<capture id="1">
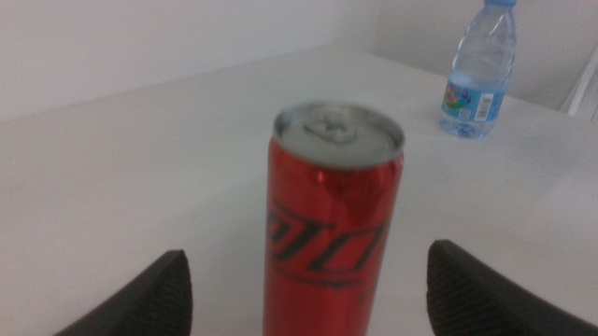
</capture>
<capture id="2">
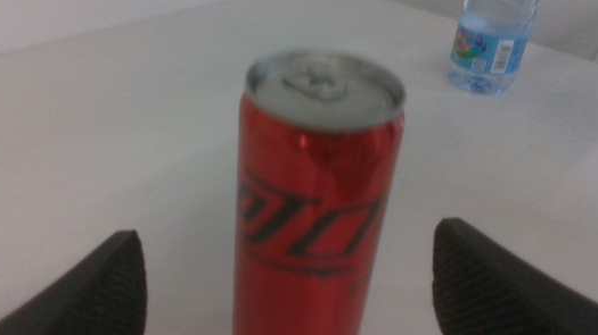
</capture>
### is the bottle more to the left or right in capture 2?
right

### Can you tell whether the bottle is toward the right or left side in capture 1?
right

